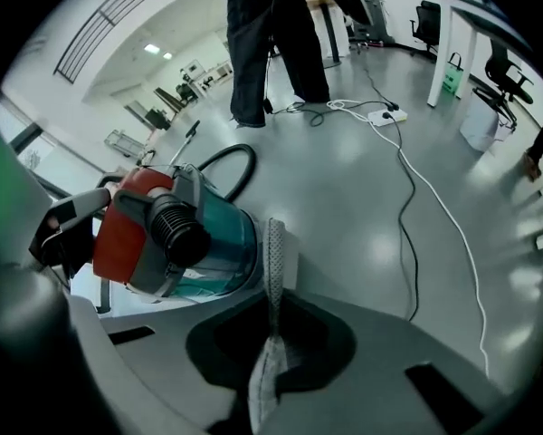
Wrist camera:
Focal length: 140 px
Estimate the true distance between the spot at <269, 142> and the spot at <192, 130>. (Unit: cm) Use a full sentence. Measured point to point, the spot at <269, 142> and the spot at <192, 130> are 115.4 centimeters apart.
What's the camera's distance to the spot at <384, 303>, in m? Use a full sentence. The spot at <384, 303> appears at a camera distance of 0.275 meters.
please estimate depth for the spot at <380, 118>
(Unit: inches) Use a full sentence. The z-distance from the camera to the spot at <380, 118> is 19.1 inches.
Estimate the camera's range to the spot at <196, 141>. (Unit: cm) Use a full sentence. The range from the camera to the spot at <196, 141> is 119.7 centimeters.
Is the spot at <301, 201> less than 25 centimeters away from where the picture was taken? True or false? false
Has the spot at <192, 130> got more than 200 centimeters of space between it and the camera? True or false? false
